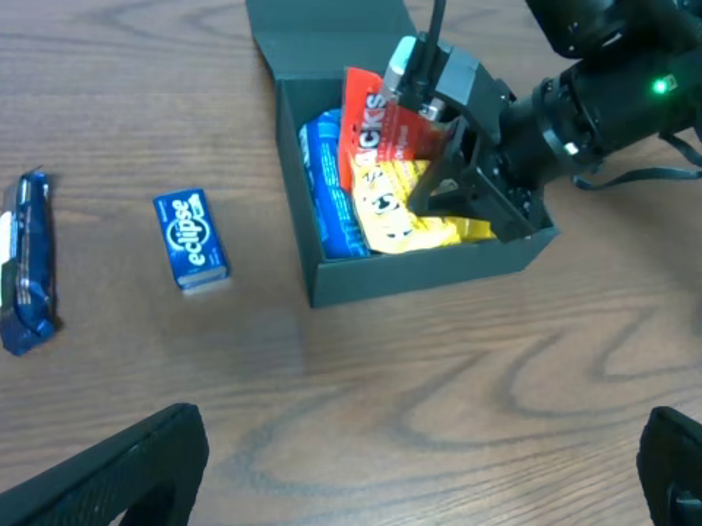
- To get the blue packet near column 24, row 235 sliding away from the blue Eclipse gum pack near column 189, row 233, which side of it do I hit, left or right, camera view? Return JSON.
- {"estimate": "right"}
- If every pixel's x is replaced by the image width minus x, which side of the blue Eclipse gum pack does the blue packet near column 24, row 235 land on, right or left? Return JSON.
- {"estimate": "right"}
